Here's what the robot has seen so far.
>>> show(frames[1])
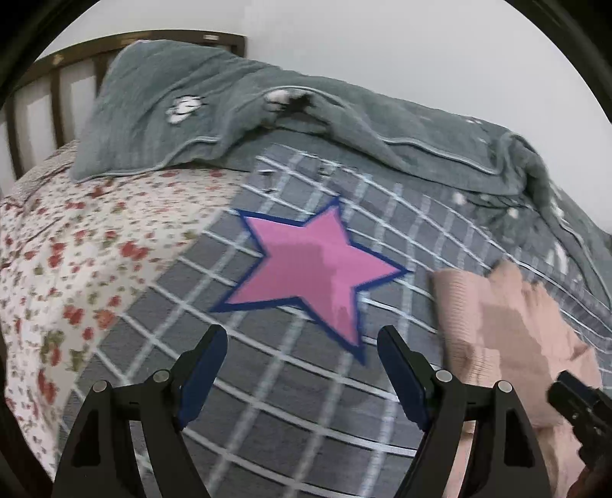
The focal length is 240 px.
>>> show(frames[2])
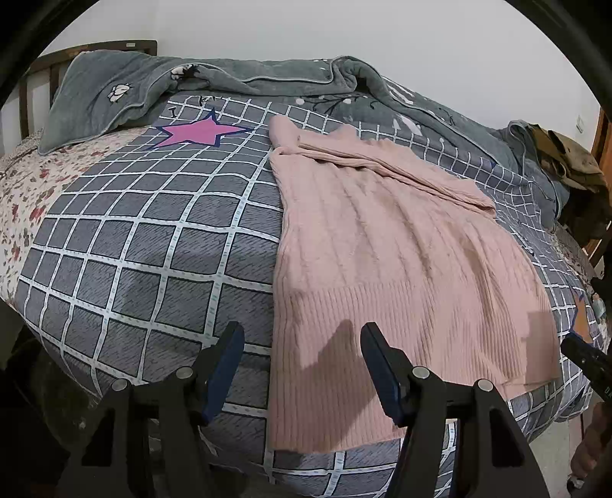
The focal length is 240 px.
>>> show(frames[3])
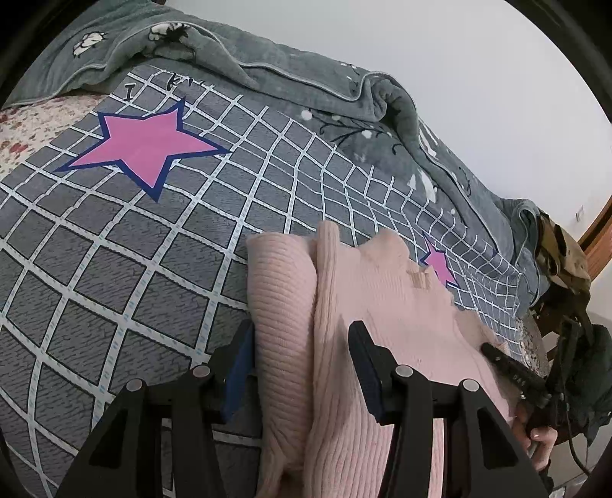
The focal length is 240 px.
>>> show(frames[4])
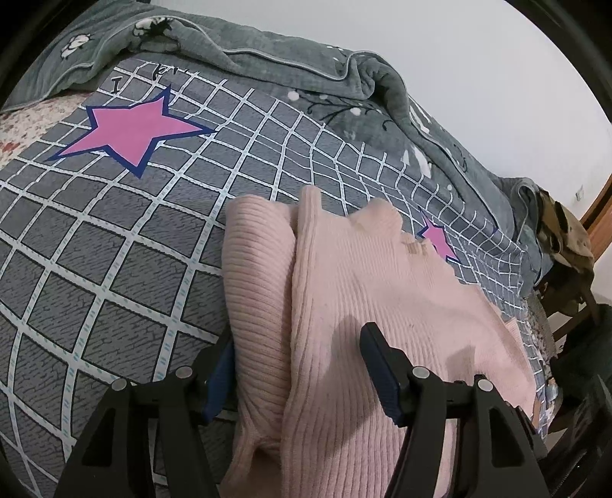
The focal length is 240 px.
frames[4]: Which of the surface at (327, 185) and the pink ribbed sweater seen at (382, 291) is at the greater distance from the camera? the surface at (327, 185)
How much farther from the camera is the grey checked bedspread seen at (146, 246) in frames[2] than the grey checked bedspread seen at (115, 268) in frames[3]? 0.042 m
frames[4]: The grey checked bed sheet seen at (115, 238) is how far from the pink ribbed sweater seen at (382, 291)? 0.173 m
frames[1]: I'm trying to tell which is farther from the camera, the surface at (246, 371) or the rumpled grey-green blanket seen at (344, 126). the rumpled grey-green blanket seen at (344, 126)
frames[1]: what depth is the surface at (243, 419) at 0.115 m
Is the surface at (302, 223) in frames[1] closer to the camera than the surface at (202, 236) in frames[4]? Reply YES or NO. NO
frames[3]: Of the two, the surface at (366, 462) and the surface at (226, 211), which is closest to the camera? the surface at (366, 462)
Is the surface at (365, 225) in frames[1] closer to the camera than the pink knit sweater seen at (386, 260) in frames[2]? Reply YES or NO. NO
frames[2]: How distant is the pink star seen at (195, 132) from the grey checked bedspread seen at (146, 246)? 0.272 m
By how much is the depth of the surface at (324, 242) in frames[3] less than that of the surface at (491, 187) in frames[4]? 0.310 m
